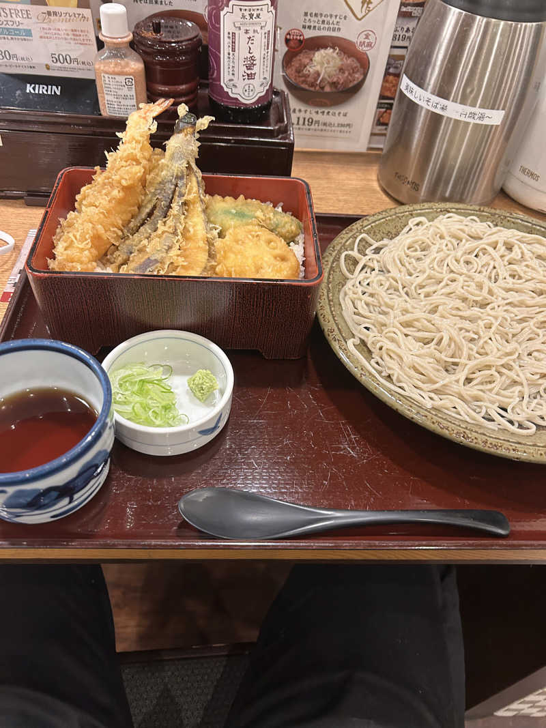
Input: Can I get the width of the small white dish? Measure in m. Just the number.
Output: 0.074
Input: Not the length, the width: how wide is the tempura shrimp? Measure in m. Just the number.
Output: 0.037
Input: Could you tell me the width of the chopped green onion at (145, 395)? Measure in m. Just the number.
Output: 0.040
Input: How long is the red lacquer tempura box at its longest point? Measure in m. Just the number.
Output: 0.179
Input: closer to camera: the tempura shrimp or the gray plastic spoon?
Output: gray plastic spoon
